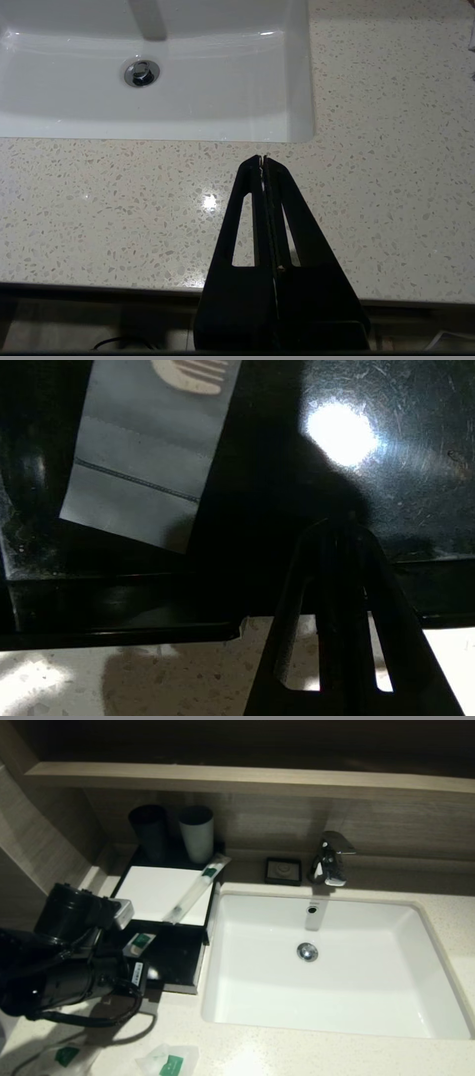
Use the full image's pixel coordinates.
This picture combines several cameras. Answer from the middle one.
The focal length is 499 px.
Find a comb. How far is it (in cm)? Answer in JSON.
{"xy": [159, 409], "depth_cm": 15.6}
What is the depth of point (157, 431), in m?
0.158
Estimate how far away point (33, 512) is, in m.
0.163
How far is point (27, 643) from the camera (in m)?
0.135
